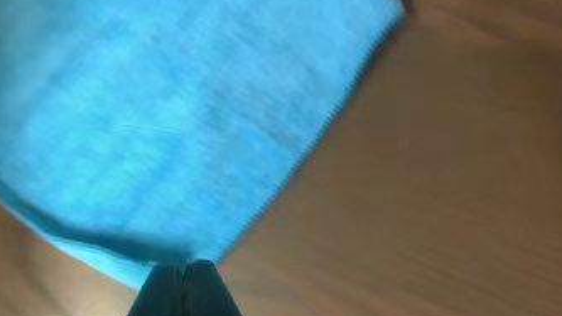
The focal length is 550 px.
the camera and the spot at (x=81, y=142) more than 0.74 m apart?
Answer: no
I want to know how far the spot at (x=424, y=151) is from the camera. Measure in metres.
Answer: 0.338
How far is the spot at (x=338, y=38) from me, looking through this camera in metres?
Answer: 0.354
Report the depth value at the spot at (x=275, y=166). Measure in metres.
Answer: 0.344
Can you tell how far the spot at (x=486, y=154) is from the camera in metres?
Answer: 0.333
Would you say the spot at (x=453, y=269) lies more than 0.5 m from where the camera is?
Answer: no
The spot at (x=108, y=303) is less than 0.24 m from camera, true?
Answer: no
How far is the spot at (x=338, y=38) to the spot at (x=424, y=151) in metres?
Answer: 0.086
